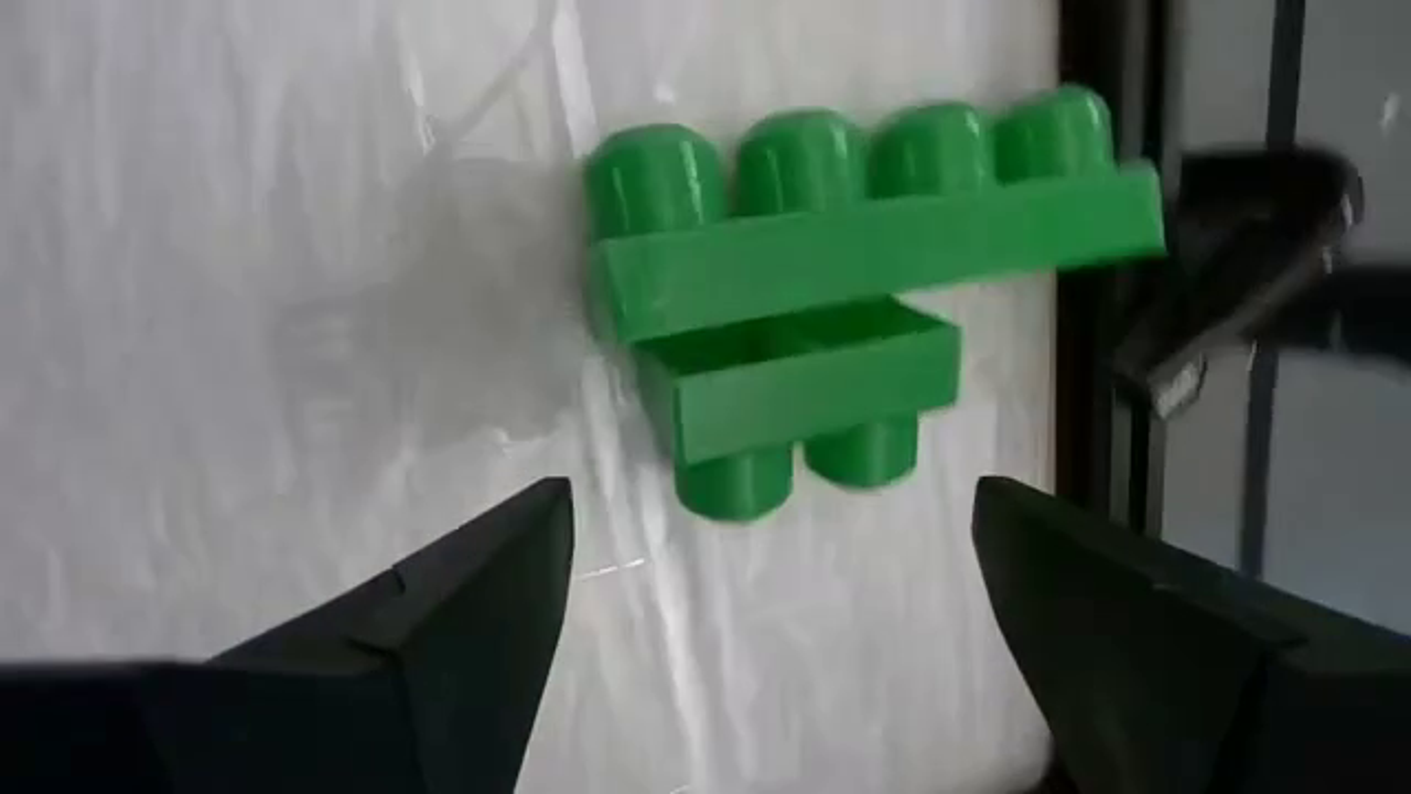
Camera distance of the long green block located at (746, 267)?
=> around 13.7 centimetres
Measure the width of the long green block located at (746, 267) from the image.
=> around 1.9 centimetres
